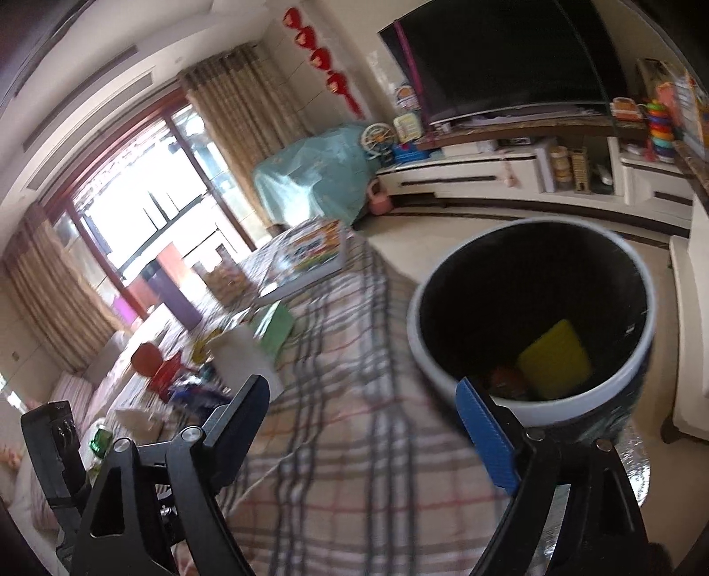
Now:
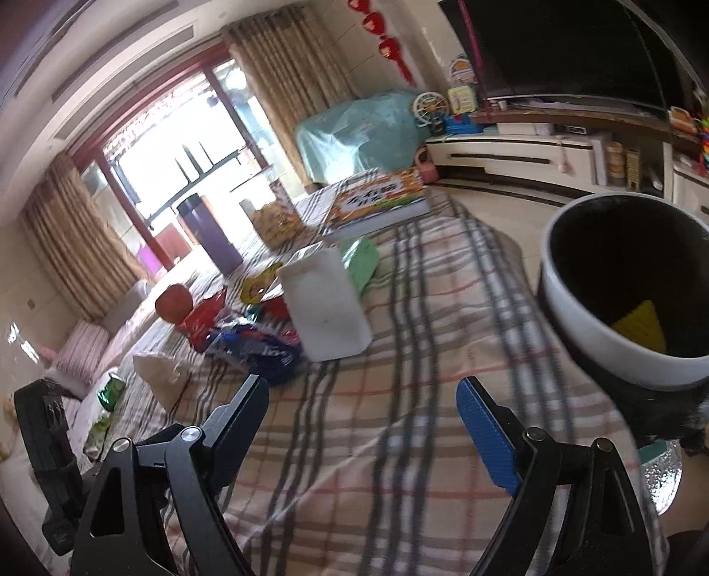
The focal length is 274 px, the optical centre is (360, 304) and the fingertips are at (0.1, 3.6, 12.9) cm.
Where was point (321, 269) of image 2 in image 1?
[233, 343]
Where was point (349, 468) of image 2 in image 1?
[260, 487]
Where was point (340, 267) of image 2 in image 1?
[249, 339]
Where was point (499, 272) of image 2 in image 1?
[373, 329]
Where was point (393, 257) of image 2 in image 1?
[306, 317]
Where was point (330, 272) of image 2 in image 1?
[241, 344]
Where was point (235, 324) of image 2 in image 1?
[187, 383]
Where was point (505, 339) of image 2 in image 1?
[366, 389]
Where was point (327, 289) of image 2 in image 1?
[239, 358]
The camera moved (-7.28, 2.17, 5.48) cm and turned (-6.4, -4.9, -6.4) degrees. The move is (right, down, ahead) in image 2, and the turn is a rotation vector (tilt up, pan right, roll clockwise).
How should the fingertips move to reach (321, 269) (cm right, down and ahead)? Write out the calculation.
Same point in image 1: (233, 343)
Lens distortion: too large to triangulate
Depth: about 19.3 cm
Right of the camera = (x - centre x) * depth / focal length = (321 - 360) * 19.3 / 274 = -2.7 cm
Down from the camera = (y - centre y) * depth / focal length = (269 - 304) * 19.3 / 274 = -2.5 cm
Offset = (right, down, depth) - fingertips = (-2.7, -2.5, 19.3) - (0.1, 3.6, 12.9) = (-2.8, -6.1, 6.4) cm
Would the fingertips close on that exact spot? no
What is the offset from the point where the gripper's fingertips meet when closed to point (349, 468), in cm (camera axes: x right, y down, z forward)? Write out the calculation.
Same point in image 1: (260, 487)
Lens distortion: too large to triangulate
Depth: about 14.0 cm
Right of the camera: about -0.6 cm
Down from the camera: about 9.7 cm
Offset = (right, down, depth) - fingertips = (-0.6, 9.7, 14.0) - (0.1, 3.6, 12.9) = (-0.7, 6.1, 1.1) cm
Would the fingertips close on that exact spot? no
